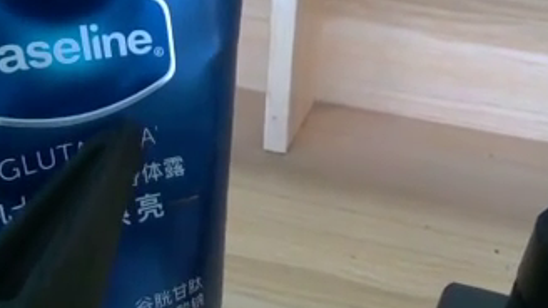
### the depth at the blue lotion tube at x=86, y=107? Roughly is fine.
5 inches

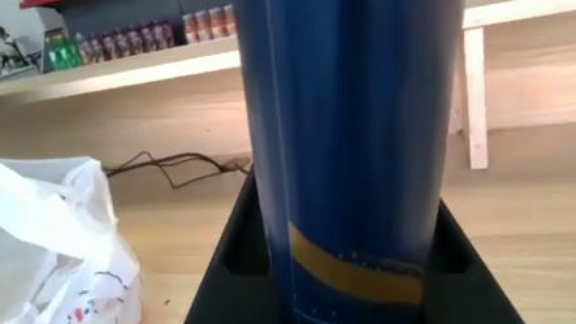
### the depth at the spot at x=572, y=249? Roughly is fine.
13 inches

